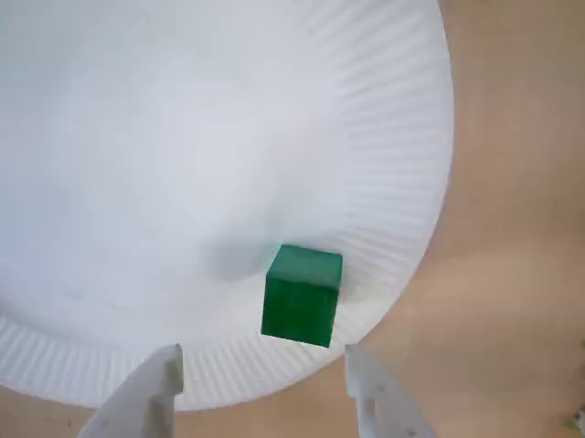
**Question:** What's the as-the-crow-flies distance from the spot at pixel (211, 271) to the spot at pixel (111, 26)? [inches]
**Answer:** 3.3 in

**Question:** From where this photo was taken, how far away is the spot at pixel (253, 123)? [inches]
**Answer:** 4.0 in

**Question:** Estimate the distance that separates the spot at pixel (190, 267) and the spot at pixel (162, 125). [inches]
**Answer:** 2.1 in

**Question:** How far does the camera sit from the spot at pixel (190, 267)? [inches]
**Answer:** 4.9 in

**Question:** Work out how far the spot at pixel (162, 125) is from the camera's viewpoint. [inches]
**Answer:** 4.0 in

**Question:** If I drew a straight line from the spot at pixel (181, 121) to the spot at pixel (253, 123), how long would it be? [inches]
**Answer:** 0.9 in

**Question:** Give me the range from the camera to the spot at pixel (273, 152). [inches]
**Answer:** 4.2 in

